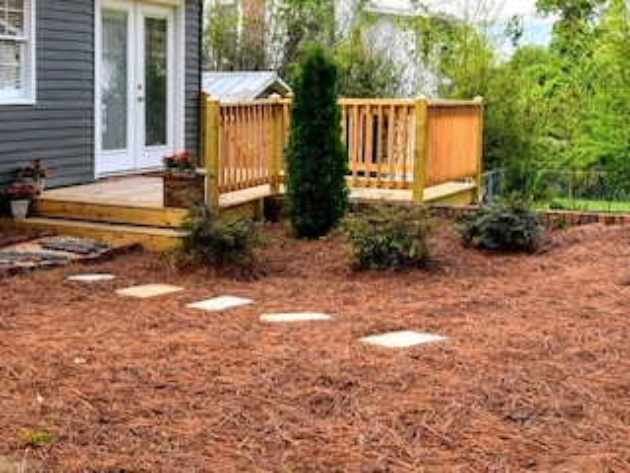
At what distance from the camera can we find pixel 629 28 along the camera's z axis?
37.9 ft

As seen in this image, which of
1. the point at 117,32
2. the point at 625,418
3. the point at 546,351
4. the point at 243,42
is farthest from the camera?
the point at 243,42

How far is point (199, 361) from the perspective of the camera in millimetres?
4374

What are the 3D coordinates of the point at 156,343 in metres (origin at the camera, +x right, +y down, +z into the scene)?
(-0.78, 0.53, 4.72)

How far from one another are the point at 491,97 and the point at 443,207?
3.76m

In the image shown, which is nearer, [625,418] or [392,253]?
[625,418]

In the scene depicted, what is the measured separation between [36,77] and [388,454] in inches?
268

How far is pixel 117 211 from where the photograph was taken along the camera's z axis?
27.6 ft

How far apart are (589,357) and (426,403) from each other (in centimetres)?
113

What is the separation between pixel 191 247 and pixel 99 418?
3.41 meters

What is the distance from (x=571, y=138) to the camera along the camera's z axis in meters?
13.4

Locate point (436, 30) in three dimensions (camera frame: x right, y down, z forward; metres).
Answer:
(1.89, -3.24, 15.23)

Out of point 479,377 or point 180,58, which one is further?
point 180,58

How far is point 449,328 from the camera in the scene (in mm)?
5186

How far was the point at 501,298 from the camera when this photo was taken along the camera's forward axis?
5992 millimetres

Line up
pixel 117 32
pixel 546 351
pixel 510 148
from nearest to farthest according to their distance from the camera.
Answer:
pixel 546 351 → pixel 117 32 → pixel 510 148

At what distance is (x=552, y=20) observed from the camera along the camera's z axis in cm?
2338

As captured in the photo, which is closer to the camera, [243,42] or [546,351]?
[546,351]

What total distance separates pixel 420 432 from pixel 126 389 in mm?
1216

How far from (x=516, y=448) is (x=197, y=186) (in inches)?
202

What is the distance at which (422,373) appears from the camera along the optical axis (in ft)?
13.9

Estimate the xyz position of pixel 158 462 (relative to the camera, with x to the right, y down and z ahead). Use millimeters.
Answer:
(-512, 735, 3146)

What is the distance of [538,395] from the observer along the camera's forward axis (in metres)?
3.95
